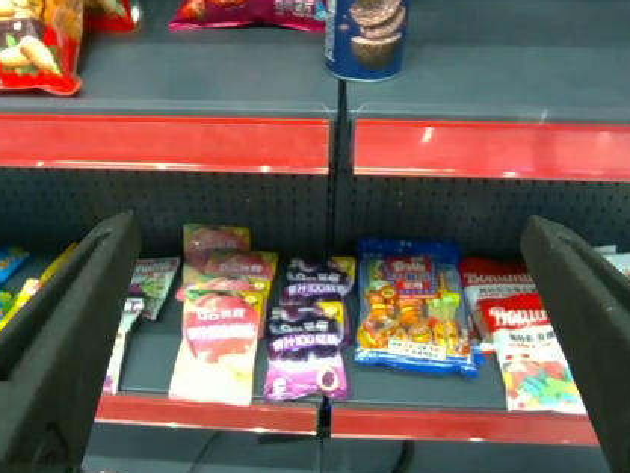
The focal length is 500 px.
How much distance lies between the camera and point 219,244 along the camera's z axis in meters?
0.813

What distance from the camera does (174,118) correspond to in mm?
371

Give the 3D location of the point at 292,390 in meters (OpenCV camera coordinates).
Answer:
(-0.029, 0.199, 0.636)

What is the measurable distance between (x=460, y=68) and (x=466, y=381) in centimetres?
41.5

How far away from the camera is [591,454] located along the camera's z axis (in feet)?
3.342

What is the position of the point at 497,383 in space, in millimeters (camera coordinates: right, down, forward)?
(245, 196, 667)

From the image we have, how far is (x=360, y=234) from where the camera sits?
0.827 metres

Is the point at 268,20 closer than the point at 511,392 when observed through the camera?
Yes

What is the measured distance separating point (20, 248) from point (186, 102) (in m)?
0.658

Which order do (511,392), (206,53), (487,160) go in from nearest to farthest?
(487,160), (206,53), (511,392)

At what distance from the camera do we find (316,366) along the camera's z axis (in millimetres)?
660

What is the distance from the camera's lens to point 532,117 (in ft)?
1.180

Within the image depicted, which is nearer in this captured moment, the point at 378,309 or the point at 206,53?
the point at 206,53

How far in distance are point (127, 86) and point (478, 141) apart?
10.89 inches

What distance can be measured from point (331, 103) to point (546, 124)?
0.154 m

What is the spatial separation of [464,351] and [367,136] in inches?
16.09

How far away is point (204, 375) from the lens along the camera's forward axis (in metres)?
0.653

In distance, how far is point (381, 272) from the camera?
29.84 inches

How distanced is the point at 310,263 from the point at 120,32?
425 millimetres

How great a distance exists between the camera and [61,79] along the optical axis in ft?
1.270

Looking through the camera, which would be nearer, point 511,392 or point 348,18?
point 348,18

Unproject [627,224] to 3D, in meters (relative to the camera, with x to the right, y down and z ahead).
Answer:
(0.505, -0.019, 0.819)

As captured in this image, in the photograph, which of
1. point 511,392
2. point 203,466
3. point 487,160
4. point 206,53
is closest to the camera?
point 487,160
